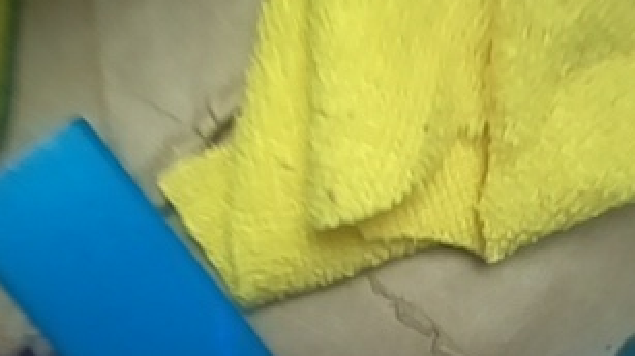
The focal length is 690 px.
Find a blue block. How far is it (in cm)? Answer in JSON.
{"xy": [63, 224], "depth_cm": 12.0}
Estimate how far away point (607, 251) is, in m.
0.139
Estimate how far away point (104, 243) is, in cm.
12.1
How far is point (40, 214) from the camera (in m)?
0.119
